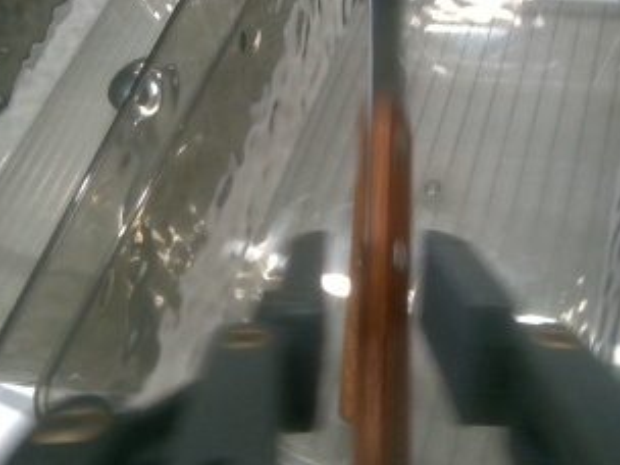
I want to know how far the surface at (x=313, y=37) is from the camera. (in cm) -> Depth: 21.9 centimetres.
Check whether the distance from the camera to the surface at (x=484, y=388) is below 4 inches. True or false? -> true
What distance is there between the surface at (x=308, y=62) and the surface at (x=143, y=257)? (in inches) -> Around 5.2 inches, point to point.
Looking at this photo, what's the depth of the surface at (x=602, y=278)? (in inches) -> It's 6.6 inches away.
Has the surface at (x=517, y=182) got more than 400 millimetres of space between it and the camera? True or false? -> false
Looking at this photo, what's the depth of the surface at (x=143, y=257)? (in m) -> I'd say 0.147 metres.
